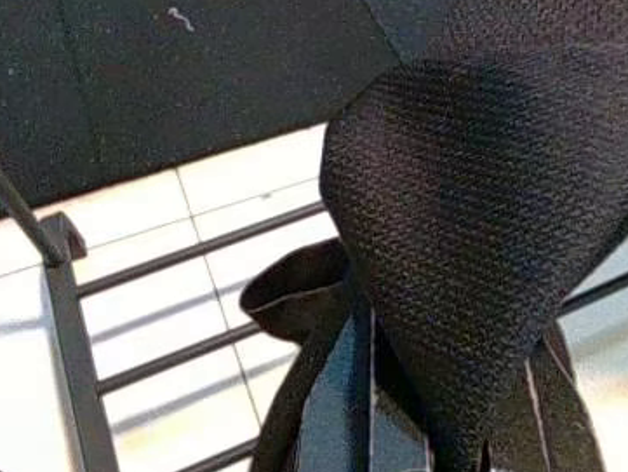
the surface at [244, 408] distance from lens (cm) = 76.0
the surface at [618, 152] vs the surface at [618, 349] nearer camera = surface at [618, 152]
camera depth of the surface at [428, 303] (cm) = 7.1
Euclidean the surface at [486, 300]–the surface at [618, 152] (cm) = 2.2
the surface at [4, 249] vs the surface at [601, 84] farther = surface at [4, 249]
the surface at [486, 300] depth estimate (cm) = 6.9
